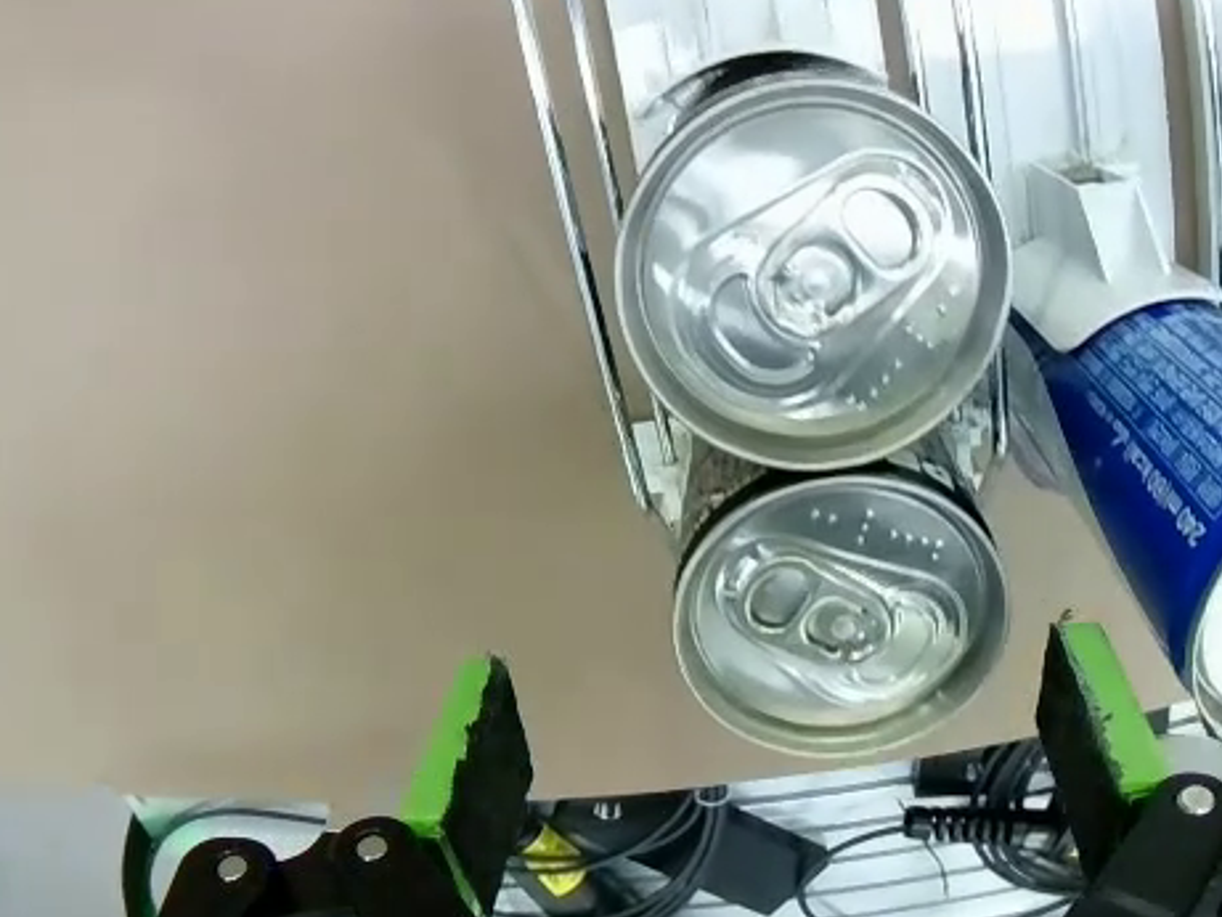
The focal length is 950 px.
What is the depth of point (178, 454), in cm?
27.5
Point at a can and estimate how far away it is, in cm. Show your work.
Position in the image: (817, 263)
Edge pixels: (618, 261), (1008, 261)
Size in the image = 1008 - 618 = 390 px
Actual size ~ 5.2 cm
Depth = focal length * actual size / size in the image = 950 * 5.2 / 390 = 12.7 cm
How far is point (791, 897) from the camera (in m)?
0.54
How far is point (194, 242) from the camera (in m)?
0.25
